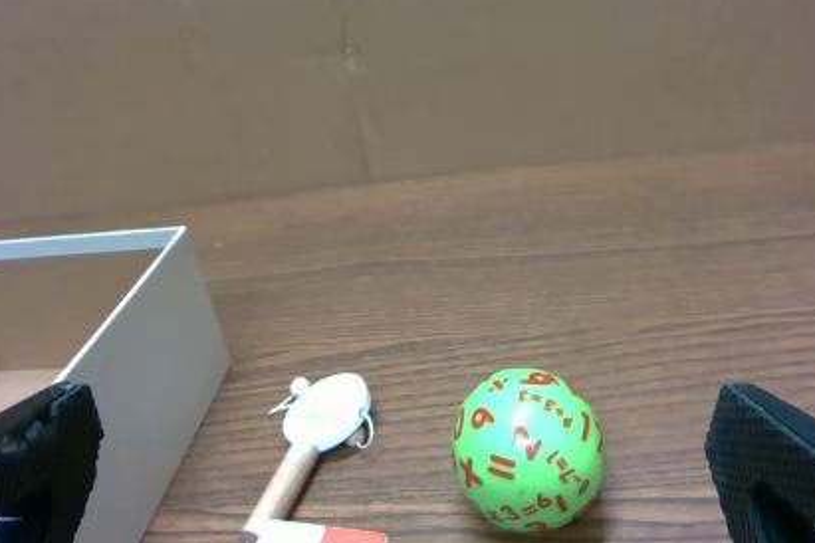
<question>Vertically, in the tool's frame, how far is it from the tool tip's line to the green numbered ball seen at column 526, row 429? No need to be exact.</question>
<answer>12 cm down.</answer>
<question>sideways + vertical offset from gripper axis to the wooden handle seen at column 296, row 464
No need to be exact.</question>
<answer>5 cm to the left; 19 cm down.</answer>
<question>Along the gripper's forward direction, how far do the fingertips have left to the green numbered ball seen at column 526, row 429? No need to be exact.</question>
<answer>12 cm.</answer>
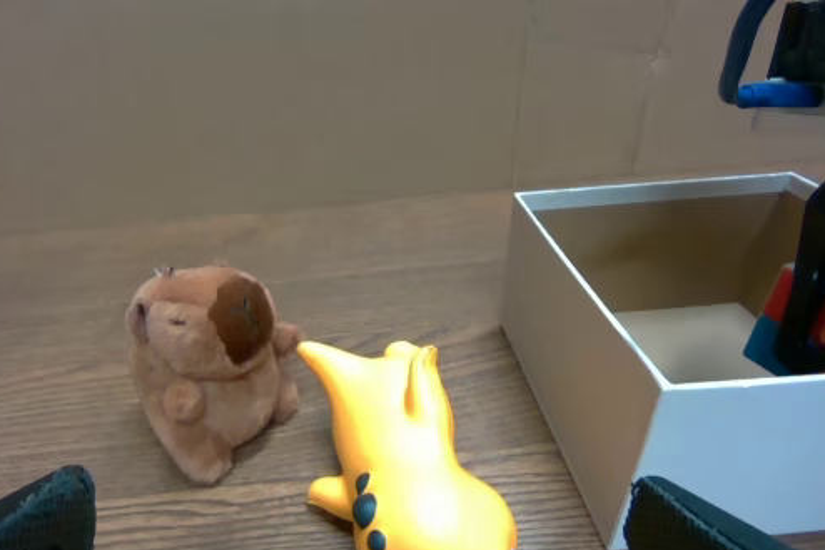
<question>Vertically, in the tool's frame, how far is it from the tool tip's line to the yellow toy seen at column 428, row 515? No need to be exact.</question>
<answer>9 cm down.</answer>
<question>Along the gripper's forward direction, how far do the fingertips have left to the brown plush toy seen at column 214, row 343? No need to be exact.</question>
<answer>15 cm.</answer>
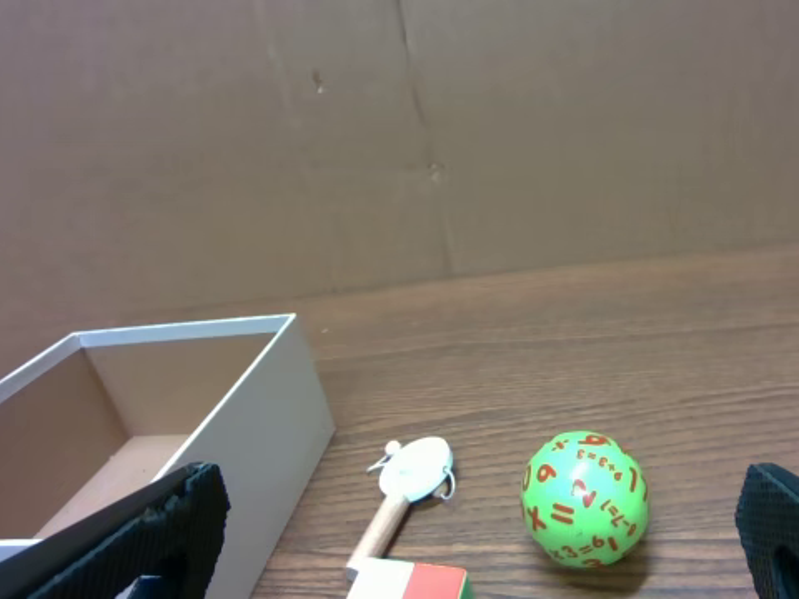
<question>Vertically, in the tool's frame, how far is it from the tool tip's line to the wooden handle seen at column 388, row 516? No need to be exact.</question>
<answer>18 cm down.</answer>
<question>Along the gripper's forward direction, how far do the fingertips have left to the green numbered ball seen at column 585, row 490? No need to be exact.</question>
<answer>12 cm.</answer>
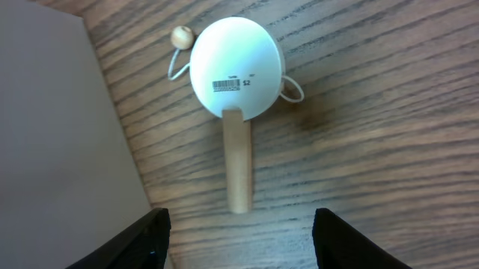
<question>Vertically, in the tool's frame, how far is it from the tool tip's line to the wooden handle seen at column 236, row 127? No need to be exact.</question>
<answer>2 cm up.</answer>
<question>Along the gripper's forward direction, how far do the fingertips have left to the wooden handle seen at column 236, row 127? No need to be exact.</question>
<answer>4 cm.</answer>
